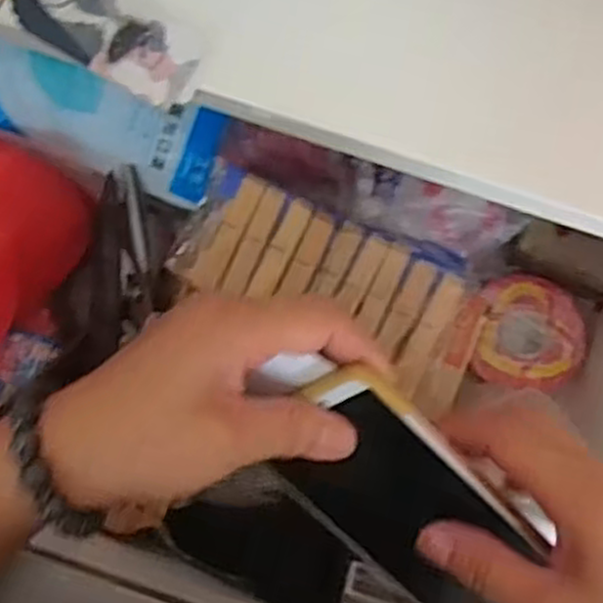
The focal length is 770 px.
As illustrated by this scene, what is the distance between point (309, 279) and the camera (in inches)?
16.66

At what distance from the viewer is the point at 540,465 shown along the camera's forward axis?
0.992ft

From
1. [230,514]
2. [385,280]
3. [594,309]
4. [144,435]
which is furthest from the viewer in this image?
[594,309]

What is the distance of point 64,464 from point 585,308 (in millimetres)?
366

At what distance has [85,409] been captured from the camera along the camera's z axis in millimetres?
275

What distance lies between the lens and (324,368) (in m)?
0.302

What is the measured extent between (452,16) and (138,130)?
0.208m

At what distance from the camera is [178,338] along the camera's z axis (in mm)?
278

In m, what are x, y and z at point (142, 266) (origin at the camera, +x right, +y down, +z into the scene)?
(-0.098, -0.022, 0.471)

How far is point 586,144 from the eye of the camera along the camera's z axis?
1.624 ft

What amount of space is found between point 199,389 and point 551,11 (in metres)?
0.345

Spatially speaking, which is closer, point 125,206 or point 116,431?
point 116,431

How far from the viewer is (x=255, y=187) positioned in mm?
425

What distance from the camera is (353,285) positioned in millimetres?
422

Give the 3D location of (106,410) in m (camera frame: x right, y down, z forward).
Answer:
(-0.069, 0.038, 0.273)

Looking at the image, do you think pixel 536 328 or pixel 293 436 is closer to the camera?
pixel 293 436

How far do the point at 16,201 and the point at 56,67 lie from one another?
0.091m

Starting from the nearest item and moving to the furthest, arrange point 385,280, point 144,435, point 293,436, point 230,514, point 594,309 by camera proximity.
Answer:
point 144,435 → point 293,436 → point 385,280 → point 230,514 → point 594,309

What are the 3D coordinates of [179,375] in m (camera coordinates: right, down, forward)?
(-0.043, 0.026, 0.271)

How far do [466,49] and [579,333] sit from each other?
198mm

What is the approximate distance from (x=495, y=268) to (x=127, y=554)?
296 millimetres

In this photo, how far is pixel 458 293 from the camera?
423mm

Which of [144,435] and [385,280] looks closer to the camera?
[144,435]
